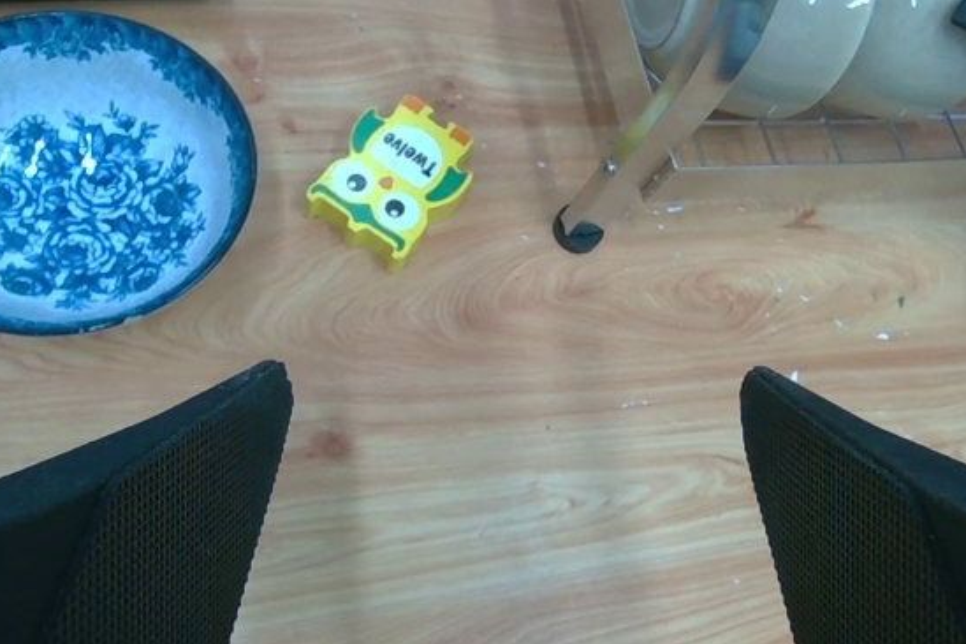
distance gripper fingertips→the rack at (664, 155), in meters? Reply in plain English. Measured at the fingertips, my distance to the rack at (664, 155) is 0.162 meters.
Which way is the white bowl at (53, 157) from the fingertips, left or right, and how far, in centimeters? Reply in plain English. The lateral offset of the white bowl at (53, 157) from the gripper fingertips is 17.8 centimeters to the left.
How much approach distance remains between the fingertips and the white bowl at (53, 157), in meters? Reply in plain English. The fingertips would draw level with the white bowl at (53, 157) after a forward move of 0.137 meters.
